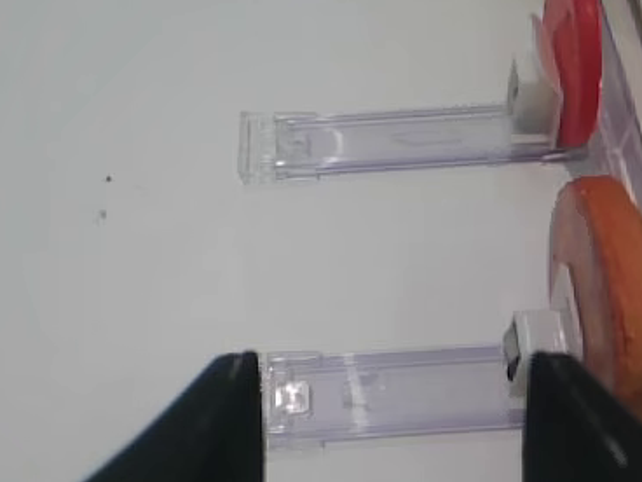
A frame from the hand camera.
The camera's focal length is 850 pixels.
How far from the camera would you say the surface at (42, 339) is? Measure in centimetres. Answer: 36.4
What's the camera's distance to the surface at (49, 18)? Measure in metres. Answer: 0.471
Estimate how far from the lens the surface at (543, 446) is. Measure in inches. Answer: 4.2
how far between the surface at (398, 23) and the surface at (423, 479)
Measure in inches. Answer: 9.4
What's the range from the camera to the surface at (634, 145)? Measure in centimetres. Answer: 38.5
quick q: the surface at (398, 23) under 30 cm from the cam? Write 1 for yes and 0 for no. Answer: 0
